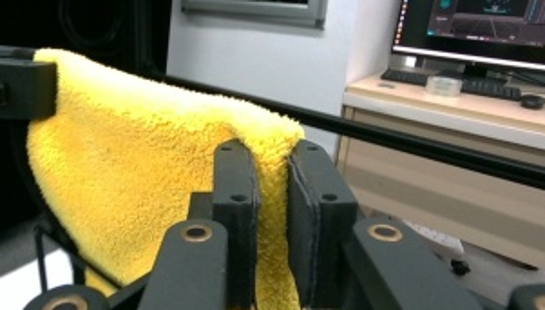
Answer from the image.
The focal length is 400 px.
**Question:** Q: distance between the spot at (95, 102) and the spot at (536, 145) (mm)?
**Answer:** 1212 millimetres.

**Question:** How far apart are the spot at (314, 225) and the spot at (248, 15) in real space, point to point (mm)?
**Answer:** 1475 millimetres.

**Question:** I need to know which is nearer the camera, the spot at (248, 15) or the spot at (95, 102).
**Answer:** The spot at (95, 102).

